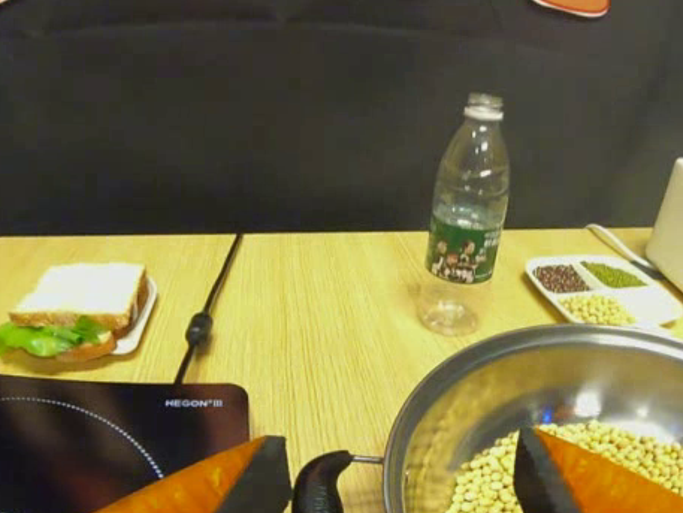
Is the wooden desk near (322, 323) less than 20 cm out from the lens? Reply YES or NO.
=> NO
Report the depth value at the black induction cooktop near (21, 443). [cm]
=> 19.5 cm
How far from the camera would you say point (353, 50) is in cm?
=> 54.6 cm
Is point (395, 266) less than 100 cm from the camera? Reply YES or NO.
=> YES
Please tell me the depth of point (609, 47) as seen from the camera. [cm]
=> 57.8 cm
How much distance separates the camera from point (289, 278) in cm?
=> 48.1 cm
